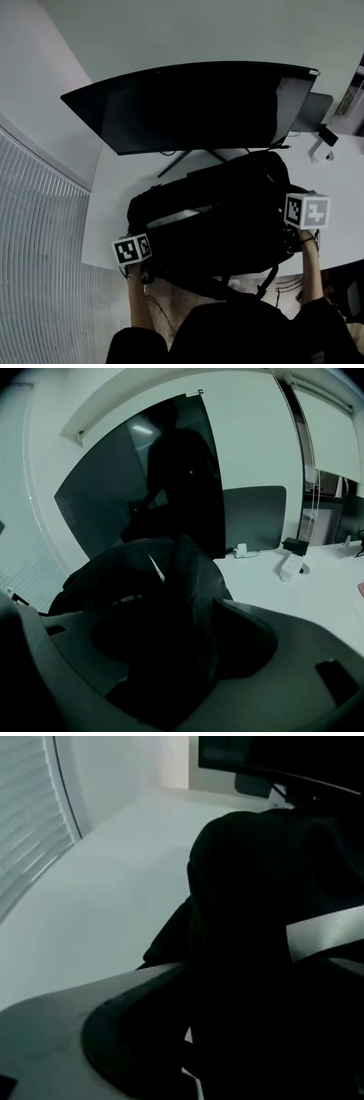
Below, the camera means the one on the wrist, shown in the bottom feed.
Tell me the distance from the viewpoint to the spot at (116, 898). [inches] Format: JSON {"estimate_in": 10.6}
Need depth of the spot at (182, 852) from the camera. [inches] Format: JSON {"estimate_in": 11.3}
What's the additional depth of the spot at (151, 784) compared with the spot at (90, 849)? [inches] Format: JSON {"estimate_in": 4.4}
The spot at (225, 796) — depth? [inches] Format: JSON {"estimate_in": 14.4}
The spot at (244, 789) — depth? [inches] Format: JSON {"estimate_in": 13.4}
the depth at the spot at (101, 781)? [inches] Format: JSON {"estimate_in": 13.0}
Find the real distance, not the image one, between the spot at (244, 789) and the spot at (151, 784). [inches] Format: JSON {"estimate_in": 10.6}
